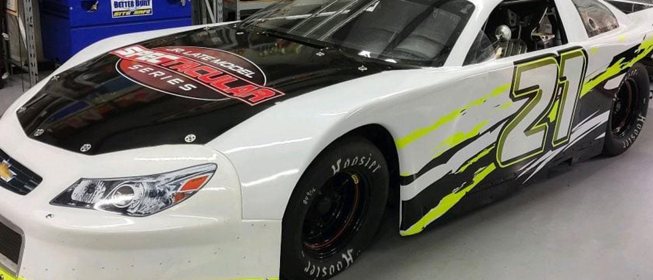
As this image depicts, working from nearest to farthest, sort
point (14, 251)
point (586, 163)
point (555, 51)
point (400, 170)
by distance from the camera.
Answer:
point (14, 251)
point (400, 170)
point (555, 51)
point (586, 163)

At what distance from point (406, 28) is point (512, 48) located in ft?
1.92

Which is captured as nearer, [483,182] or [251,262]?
[251,262]

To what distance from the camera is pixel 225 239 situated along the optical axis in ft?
7.67

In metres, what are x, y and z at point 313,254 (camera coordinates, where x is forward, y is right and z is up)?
(2.77, -0.05, -0.45)

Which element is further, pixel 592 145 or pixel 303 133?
pixel 592 145

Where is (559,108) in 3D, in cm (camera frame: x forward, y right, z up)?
(358, 118, 16)

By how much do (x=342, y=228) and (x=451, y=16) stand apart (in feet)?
3.70

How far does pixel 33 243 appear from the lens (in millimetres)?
2245

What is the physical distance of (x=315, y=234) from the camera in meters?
2.83

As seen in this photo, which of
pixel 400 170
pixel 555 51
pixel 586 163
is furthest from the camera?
pixel 586 163

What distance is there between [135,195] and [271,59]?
3.39 ft

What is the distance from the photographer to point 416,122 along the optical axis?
284cm

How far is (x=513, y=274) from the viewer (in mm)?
2987

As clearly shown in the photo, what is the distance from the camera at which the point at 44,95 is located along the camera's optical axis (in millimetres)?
2874

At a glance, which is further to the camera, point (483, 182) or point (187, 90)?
point (483, 182)

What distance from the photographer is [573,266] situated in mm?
3091

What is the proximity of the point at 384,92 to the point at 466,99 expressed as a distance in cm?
46

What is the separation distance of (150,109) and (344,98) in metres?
0.72

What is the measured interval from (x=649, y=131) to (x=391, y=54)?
2.84 m

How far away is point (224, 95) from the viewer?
2656 mm

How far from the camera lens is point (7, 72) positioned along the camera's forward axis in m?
6.04

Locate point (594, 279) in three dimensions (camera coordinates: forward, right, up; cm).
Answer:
(299, 113, -59)
